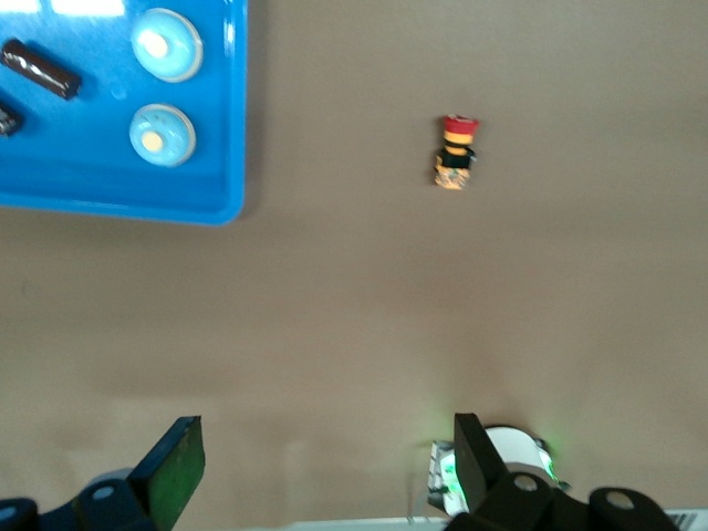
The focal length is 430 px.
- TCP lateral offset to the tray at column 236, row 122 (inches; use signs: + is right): -4.4
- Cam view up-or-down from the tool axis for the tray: up
